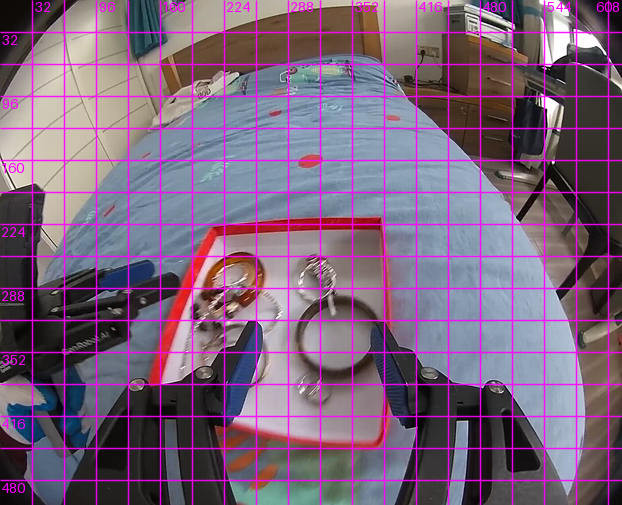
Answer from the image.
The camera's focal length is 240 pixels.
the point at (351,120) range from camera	51.4 cm
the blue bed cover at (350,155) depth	38.9 cm
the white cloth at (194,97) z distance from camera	98.6 cm
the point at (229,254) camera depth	27.4 cm
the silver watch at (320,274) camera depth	23.6 cm
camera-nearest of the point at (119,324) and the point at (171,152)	The point at (119,324)
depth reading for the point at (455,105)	101.4 cm
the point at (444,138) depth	44.5 cm
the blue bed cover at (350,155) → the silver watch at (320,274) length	25.9 cm
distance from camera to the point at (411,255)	23.7 cm
